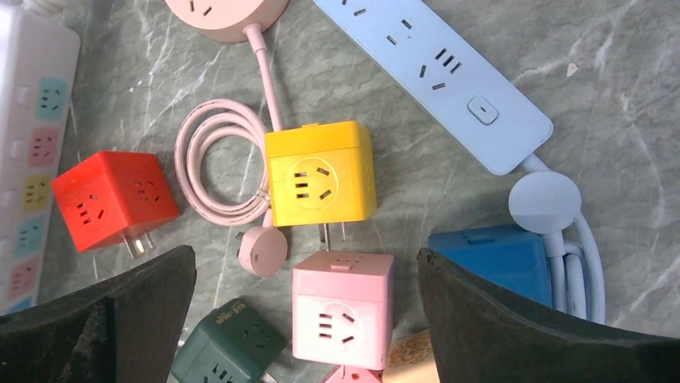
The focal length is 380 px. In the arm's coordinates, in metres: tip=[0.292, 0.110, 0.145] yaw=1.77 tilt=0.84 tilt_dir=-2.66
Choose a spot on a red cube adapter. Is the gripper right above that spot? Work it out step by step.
Red cube adapter: pixel (114, 199)
Spot straight below the gripper: (368, 219)
Error right in the picture ≈ -0.171 m
Error up in the picture ≈ 0.015 m
Picture right, in the arm's axes = (cos(yaw), sin(yaw)) = (cos(1.77), sin(1.77)) = (-0.198, 0.980)
Picture up, in the arm's axes = (-sin(yaw), cos(yaw)) = (-0.980, -0.198)
Move = error right × picture right + error up × picture up = -0.171 × (-0.198, 0.980) + 0.015 × (-0.980, -0.198) = (0.019, -0.171) m
New position = tip + move = (0.292, 0.110) + (0.019, -0.171) = (0.311, -0.061) m
Length of the move = √(0.019² + (-0.171)²) = 0.172 m
Lined up (within 0.02 m)? 0.172 ≥ 0.02, so no
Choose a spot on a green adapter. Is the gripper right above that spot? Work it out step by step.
Green adapter: pixel (234, 345)
Spot straight below the gripper: (368, 219)
Error right in the picture ≈ -0.084 m
Error up in the picture ≈ -0.085 m
Picture right, in the arm's axes = (cos(yaw), sin(yaw)) = (cos(1.77), sin(1.77)) = (-0.198, 0.980)
Picture up, in the arm's axes = (-sin(yaw), cos(yaw)) = (-0.980, -0.198)
Move = error right × picture right + error up × picture up = -0.084 × (-0.198, 0.980) + (-0.085) × (-0.980, -0.198) = (0.100, -0.065) m
New position = tip + move = (0.292, 0.110) + (0.100, -0.065) = (0.392, 0.045) m
Length of the move = √(0.100² + (-0.065)²) = 0.119 m
Lined up (within 0.02 m)? 0.119 ≥ 0.02, so no
